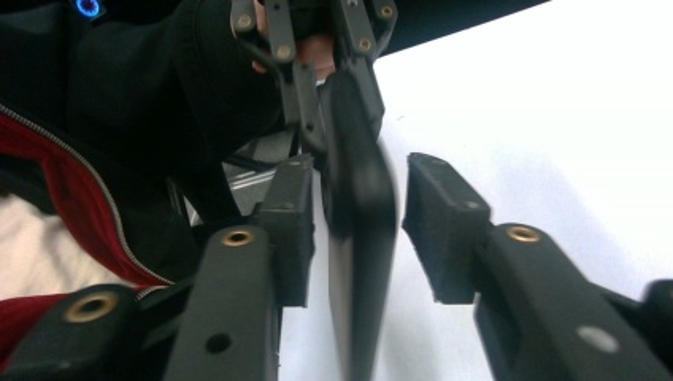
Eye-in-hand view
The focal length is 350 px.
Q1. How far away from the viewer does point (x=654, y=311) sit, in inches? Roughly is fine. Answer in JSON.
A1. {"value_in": 2}

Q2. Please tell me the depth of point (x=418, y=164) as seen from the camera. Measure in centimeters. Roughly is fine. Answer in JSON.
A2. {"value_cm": 10}

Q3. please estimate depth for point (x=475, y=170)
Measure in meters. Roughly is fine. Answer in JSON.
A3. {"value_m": 0.32}

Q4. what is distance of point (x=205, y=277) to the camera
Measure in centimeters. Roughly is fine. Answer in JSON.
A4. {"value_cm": 7}

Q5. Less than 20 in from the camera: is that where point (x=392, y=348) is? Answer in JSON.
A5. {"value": true}

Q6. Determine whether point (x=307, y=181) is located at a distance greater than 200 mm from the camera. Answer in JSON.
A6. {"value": false}

